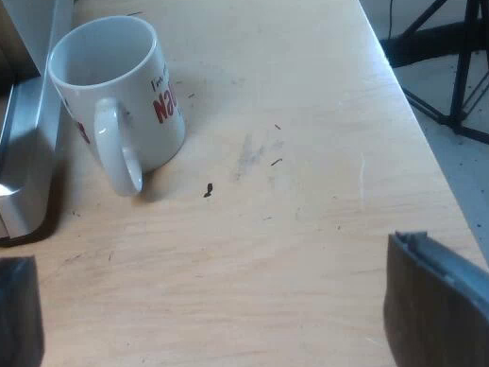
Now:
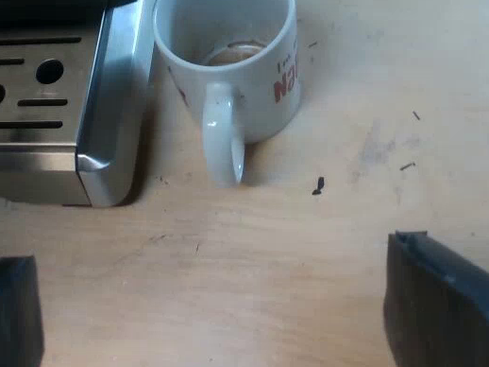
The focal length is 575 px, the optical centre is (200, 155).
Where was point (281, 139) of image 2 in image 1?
[174, 163]
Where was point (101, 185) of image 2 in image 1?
[15, 211]
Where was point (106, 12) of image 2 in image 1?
[14, 85]
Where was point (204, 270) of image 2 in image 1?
[117, 274]
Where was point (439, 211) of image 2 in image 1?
[306, 187]
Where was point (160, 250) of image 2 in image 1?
[76, 267]
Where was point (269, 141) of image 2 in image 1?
[164, 167]
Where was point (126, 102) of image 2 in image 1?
[34, 144]
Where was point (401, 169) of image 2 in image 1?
[272, 165]
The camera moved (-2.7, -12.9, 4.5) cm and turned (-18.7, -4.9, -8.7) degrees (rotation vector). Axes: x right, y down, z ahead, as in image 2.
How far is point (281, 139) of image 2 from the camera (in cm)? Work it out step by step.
Same point in image 1: (174, 163)
Lens distortion: small
Corrected for the turn = (174, 163) rotated by (18.7, 4.9, 8.7) degrees = (237, -31)
Parallax in y = -31 - 139 = -170 px
Pixels from centre = -31 - 155 = -186 px
Depth = (focal length * move down - pixels from centre * move ahead) / parallax = (575 * (-12.9) - (-186) * 4.5) / (-170) = (-7417.5 - (-837)) / (-170) = -6580.5 / (-170) = 38.7 cm
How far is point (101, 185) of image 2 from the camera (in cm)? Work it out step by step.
Same point in image 1: (15, 211)
Lens distortion: small
Corrected for the turn = (15, 211) rotated by (18.7, 4.9, 8.7) degrees = (72, -3)
Parallax in y = -3 - 185 = -188 px
Pixels from centre = -3 - 155 = -158 px
Depth = (focal length * move down - pixels from centre * move ahead) / parallax = (575 * (-12.9) - (-158) * 4.5) / (-188) = (-7417.5 - (-711)) / (-188) = -6706.5 / (-188) = 35.7 cm
